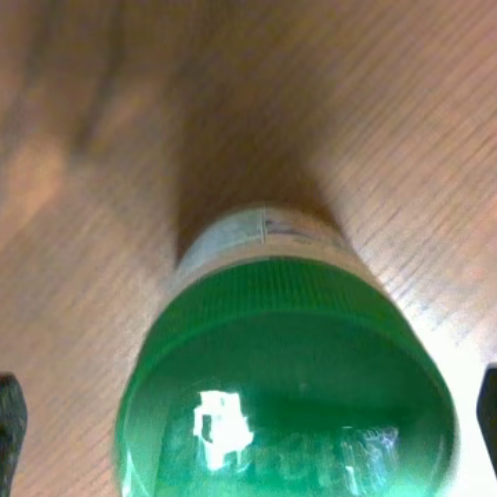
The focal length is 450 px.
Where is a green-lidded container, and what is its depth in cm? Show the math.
Location: (289, 402)
Endpoints: (141, 352), (424, 352)
Size in the image = 424 - 141 = 283 px
True size ≈ 5.0 cm
Distance = focal length · true size / size in the image = 450 · 5.0 / 283 = 8.0 cm
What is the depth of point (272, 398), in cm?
7.6
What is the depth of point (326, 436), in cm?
7.7
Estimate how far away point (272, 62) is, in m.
0.141
